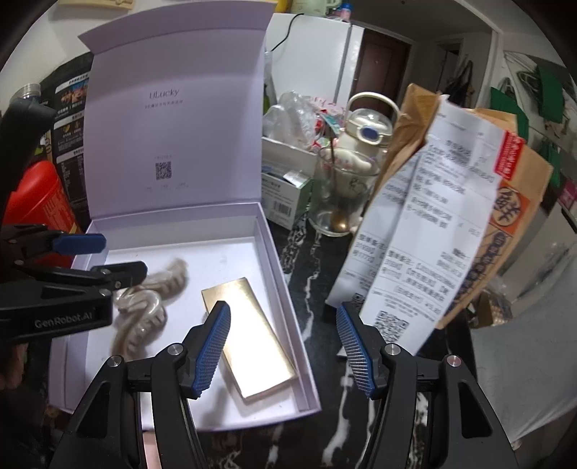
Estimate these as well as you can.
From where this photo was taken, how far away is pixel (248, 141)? 22.1 cm
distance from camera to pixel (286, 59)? 60.1 cm
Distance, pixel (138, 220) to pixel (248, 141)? 15.7 cm
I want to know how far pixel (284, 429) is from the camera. 14.2 cm
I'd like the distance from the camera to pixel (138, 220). 22.1 cm
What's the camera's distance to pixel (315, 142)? 33.2 cm
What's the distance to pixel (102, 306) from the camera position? 8.1 cm
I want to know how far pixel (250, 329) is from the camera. 16.5 cm
